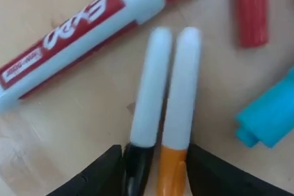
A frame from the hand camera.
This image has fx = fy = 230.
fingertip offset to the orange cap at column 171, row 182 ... 0.007 m to the right, 0.007 m down, 0.015 m back
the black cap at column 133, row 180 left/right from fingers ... 0.010 m to the left
